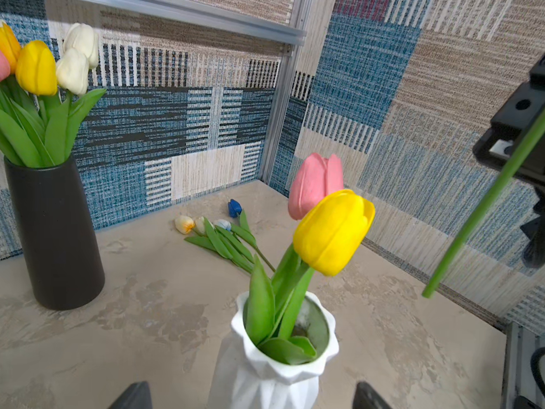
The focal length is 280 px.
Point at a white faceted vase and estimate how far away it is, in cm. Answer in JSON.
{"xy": [262, 393], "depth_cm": 17.4}
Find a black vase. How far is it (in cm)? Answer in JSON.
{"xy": [48, 195], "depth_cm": 32.9}
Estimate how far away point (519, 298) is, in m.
0.59
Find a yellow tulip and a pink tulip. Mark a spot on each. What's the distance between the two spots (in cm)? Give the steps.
Yellow tulip: pixel (331, 231), depth ≈ 13.7 cm
Pink tulip: pixel (320, 174), depth ≈ 17.6 cm
Difference in the image plane ≈ 3.5 cm
Depth difference = 17.6 - 13.7 = 3.9 cm
Distance = sqrt(difference in the image plane^2 + depth difference^2) = sqrt(3.5^2 + 3.9^2) = 5.2 cm
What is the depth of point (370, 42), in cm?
63.0
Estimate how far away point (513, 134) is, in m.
0.18
